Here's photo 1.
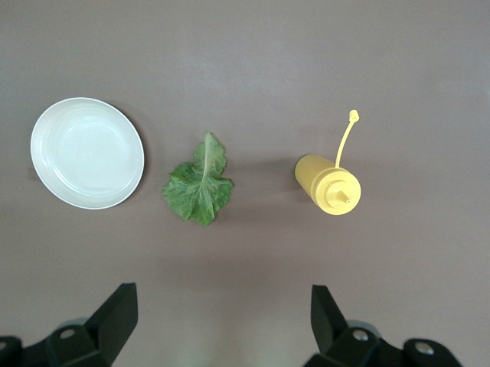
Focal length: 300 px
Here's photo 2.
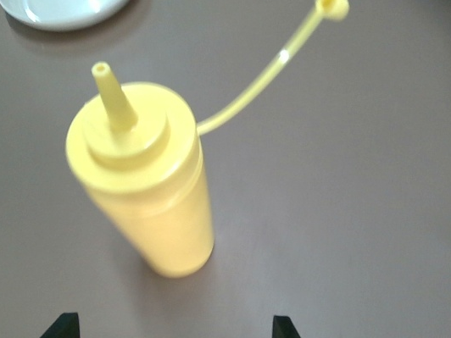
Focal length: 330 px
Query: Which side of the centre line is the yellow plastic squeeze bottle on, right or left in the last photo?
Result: left
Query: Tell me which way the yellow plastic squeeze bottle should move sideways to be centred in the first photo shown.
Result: left
